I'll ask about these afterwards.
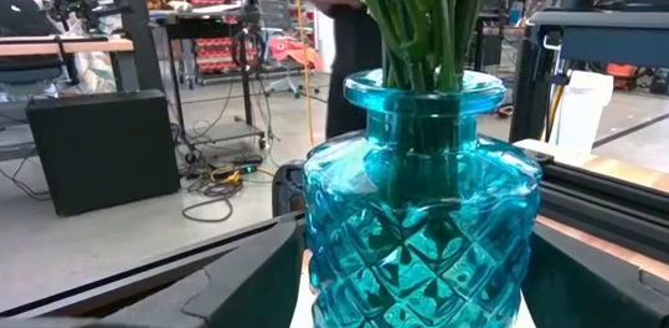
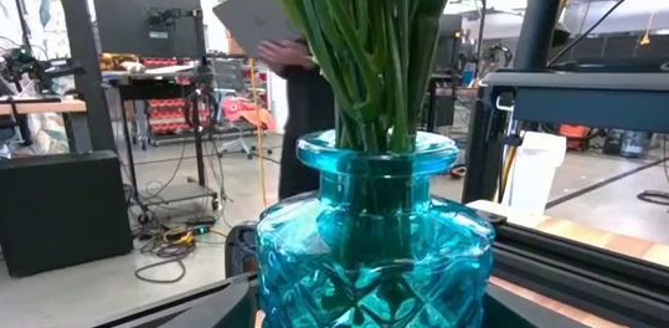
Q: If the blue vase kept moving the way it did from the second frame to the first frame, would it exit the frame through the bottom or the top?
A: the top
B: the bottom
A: A: the top
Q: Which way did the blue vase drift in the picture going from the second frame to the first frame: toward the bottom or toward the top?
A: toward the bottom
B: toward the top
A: B: toward the top
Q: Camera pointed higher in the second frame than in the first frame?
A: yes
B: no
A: A: yes
